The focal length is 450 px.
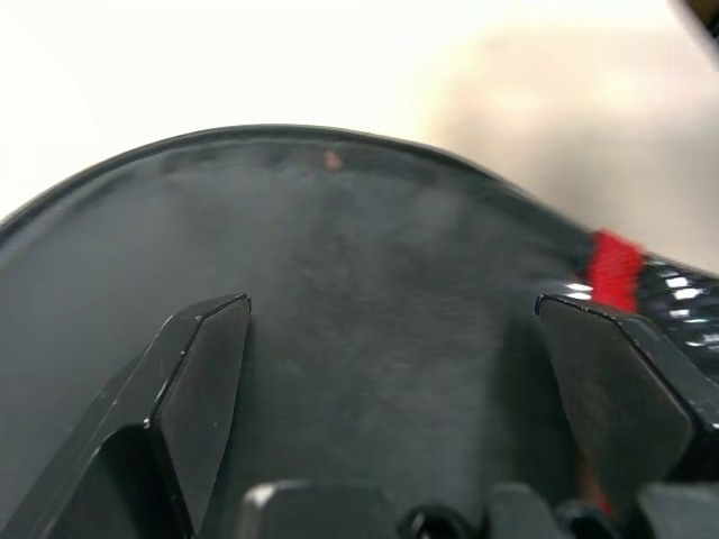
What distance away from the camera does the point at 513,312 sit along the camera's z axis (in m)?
0.11

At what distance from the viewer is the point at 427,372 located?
10.1 cm

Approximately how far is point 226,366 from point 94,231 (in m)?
0.07

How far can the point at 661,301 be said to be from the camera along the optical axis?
10.1cm

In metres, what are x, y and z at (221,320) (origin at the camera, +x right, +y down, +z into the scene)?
(-0.027, 0.010, 0.087)

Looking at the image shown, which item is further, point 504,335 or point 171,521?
point 504,335

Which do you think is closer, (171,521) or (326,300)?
(171,521)

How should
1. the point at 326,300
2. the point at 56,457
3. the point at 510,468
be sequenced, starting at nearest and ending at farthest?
the point at 56,457 → the point at 510,468 → the point at 326,300

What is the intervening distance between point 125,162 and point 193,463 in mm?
108

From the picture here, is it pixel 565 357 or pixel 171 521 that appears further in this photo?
pixel 565 357

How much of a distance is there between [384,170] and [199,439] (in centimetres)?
9.7

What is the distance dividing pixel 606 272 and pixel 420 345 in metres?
0.05

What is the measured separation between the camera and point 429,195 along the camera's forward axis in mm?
133

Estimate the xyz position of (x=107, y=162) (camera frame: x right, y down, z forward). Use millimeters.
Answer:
(-80, -35, 139)

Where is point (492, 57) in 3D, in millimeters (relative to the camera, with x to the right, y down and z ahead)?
(60, -96, 197)

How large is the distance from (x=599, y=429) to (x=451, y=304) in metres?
0.04

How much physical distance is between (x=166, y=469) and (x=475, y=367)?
67 millimetres

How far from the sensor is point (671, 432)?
6.1 centimetres

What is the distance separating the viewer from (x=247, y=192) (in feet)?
0.45

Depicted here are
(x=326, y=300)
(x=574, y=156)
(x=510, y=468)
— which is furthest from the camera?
(x=574, y=156)

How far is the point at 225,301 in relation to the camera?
9.4cm

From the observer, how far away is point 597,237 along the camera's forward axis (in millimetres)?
113

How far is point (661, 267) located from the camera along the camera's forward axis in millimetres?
105
